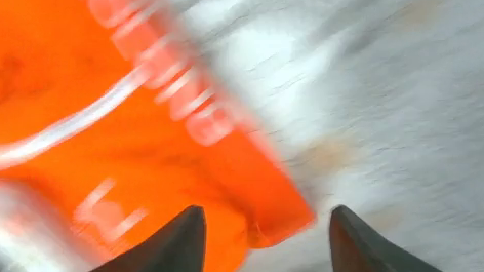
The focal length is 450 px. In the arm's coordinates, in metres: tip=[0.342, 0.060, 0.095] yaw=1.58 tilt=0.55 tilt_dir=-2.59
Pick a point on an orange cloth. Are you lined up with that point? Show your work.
Orange cloth: pixel (42, 46)
Going straight down, the gripper lands at: (321, 127)
Offset right in the image ≈ -0.165 m
Offset up in the image ≈ 0.037 m
Image right, in the arm's axes = (cos(yaw), sin(yaw)) = (cos(1.58), sin(1.58)) = (-0.009, 1.000)
Image up, in the arm's axes = (-sin(yaw), cos(yaw)) = (-1.000, -0.009)
Move = offset right × image right + offset up × image up = -0.165 × (-0.009, 1.000) + 0.037 × (-1.000, -0.009) = (-0.036, -0.165) m
Goal = tip + move = (0.342, 0.060) + (-0.036, -0.165) = (0.306, -0.105) m
Distance to move = √((-0.036)² + (-0.165)²) = 0.169 m
Lined up (within 0.02 m)? 0.169 ≥ 0.02, so no
